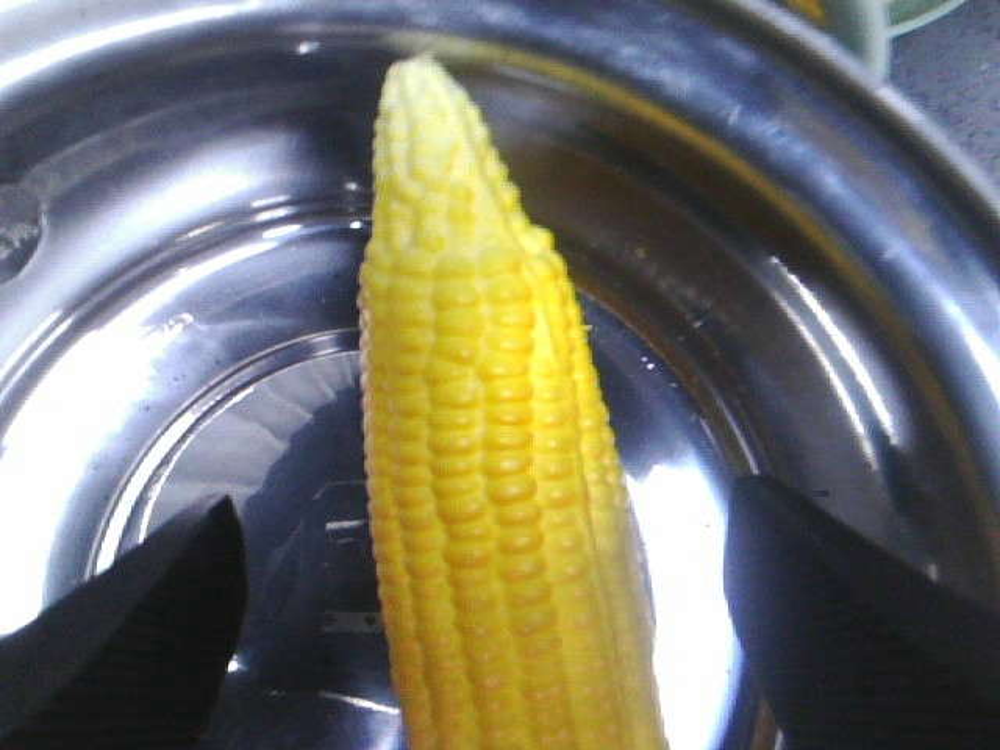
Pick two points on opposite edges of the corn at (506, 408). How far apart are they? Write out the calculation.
True span ~ 3.8 cm
Opposite edges: (364, 431), (599, 393)
Span in pixels = sqrt((599 - 364)**2 + (431 - 393)**2) = 238 px
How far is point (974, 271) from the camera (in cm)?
10.9
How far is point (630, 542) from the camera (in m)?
0.119
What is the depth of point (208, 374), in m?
0.160
